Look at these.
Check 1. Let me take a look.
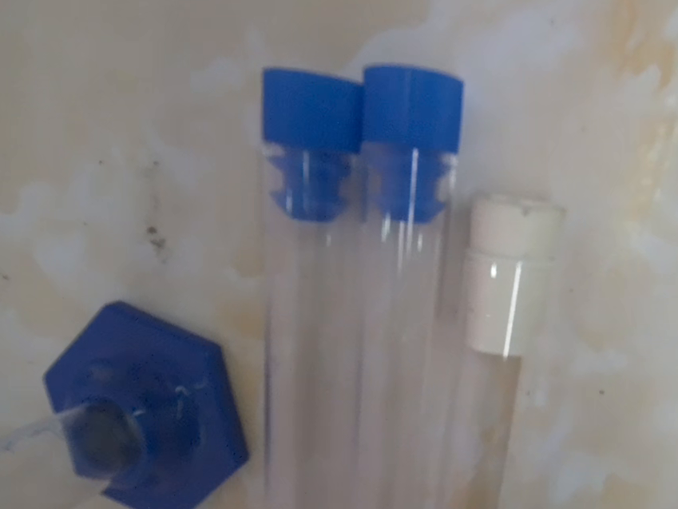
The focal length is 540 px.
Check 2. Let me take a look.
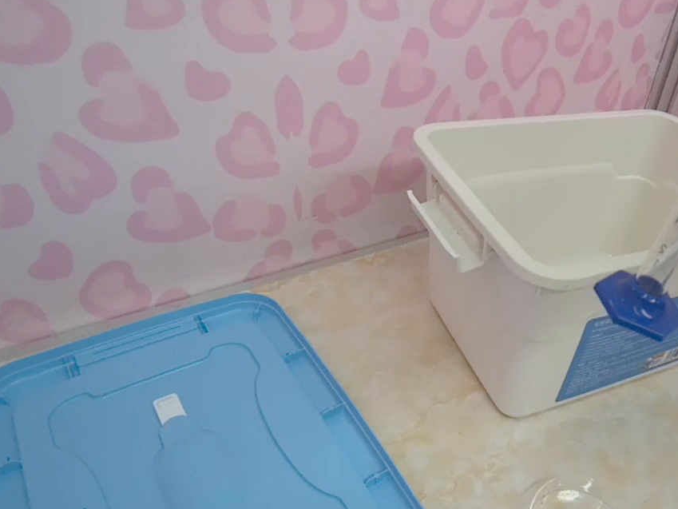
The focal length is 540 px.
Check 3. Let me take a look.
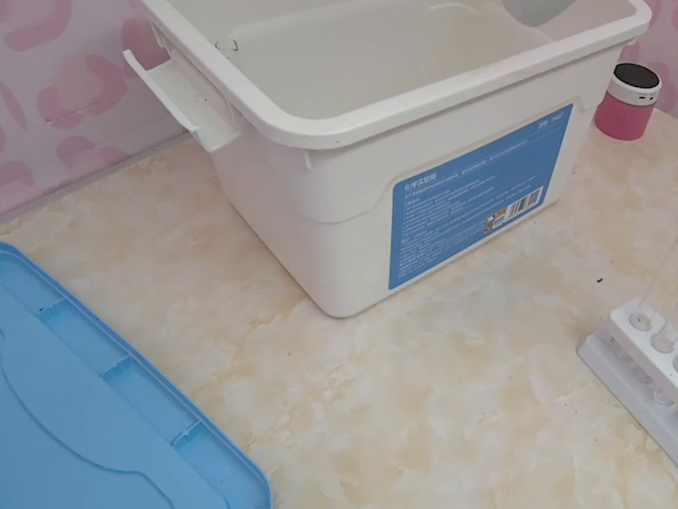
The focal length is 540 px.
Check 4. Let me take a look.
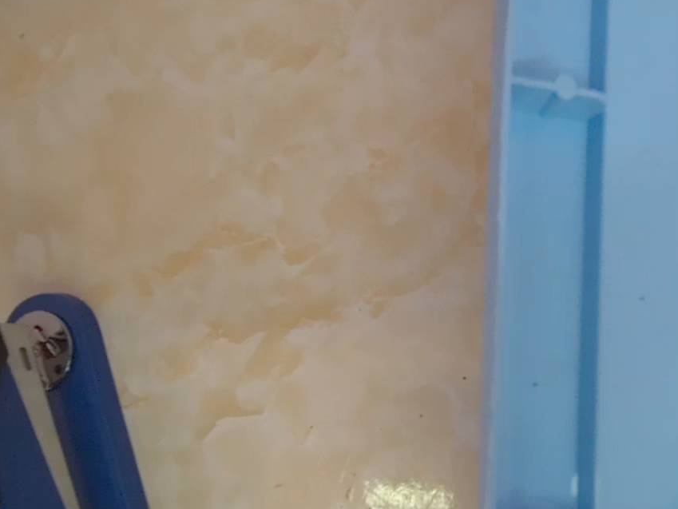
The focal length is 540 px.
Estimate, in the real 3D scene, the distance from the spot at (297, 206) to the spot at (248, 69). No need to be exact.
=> About 5 cm
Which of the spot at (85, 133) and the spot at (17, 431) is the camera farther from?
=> The spot at (85, 133)
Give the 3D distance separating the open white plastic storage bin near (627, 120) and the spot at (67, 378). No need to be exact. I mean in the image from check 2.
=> About 59 cm
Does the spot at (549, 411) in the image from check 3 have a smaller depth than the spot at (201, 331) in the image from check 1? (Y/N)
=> N
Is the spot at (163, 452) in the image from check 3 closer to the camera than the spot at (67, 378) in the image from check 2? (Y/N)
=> Y
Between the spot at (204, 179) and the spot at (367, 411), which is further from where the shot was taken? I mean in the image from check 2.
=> The spot at (204, 179)
